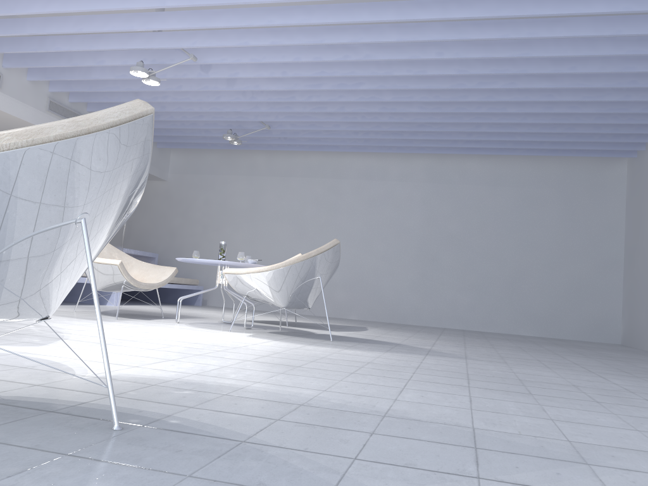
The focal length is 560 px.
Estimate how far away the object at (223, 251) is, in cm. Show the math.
Edges: (223, 240), (221, 260)
Actual span ≈ 17.3 cm
Span in the image = sqrt((223 - 221)^2 + (260 - 240)^2) = 20 px
Depth = focal length * actual span / span in the image = 560 * 17.3 / 20 = 484.4 cm
